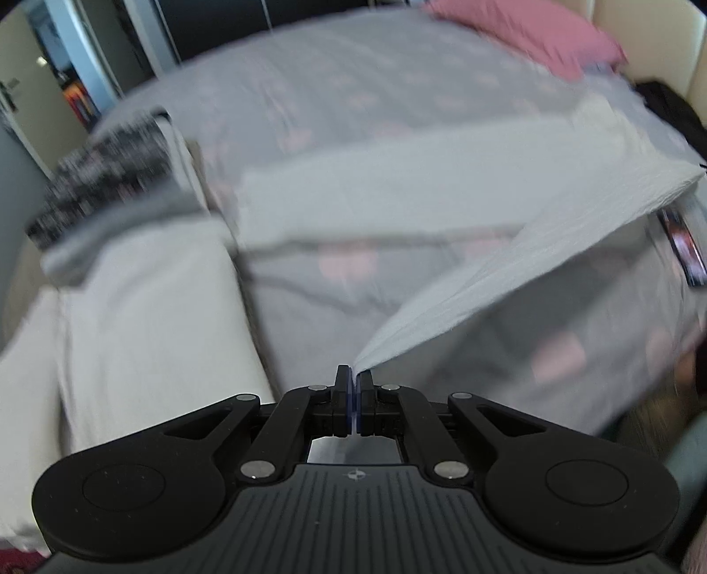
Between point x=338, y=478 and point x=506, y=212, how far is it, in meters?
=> 0.432
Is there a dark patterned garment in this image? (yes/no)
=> Yes
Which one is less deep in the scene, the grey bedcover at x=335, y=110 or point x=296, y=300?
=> point x=296, y=300
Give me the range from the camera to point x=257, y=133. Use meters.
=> 0.580
